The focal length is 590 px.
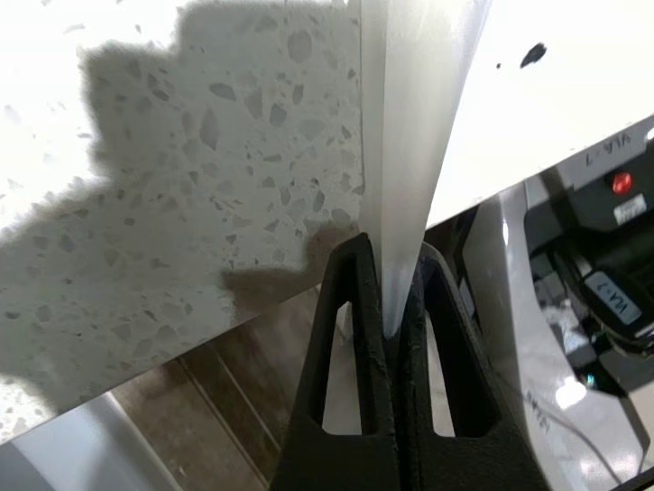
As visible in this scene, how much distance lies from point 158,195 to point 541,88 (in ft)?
0.295

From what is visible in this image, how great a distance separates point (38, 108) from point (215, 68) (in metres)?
0.040

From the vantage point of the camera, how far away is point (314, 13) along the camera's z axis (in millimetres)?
126

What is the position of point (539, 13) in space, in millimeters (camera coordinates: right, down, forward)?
(45, -49, 127)

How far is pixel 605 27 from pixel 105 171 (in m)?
0.115

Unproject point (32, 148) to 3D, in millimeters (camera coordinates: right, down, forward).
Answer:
(-67, -22, 134)

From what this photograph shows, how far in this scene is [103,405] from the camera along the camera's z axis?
44.5cm

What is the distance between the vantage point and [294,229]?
0.140 meters

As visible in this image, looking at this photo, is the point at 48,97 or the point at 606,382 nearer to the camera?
the point at 48,97

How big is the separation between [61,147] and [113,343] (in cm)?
4.9

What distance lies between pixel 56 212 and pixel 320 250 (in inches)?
2.46

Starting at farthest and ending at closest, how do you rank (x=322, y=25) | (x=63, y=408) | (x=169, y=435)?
(x=169, y=435) → (x=63, y=408) → (x=322, y=25)

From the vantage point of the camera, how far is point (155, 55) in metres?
0.128

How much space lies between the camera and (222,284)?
0.471 ft

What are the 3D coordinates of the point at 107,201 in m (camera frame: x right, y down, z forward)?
(-0.051, -0.010, 0.137)

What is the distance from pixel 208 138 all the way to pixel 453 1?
0.195 ft

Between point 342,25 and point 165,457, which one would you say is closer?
point 342,25

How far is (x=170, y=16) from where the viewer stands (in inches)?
4.97

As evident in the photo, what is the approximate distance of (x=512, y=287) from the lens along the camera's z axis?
31.55 inches

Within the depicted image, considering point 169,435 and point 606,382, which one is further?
point 606,382

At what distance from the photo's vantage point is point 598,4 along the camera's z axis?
12.6cm

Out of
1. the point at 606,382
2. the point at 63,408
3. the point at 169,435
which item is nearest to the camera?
the point at 63,408

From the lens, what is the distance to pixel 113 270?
14.2 centimetres
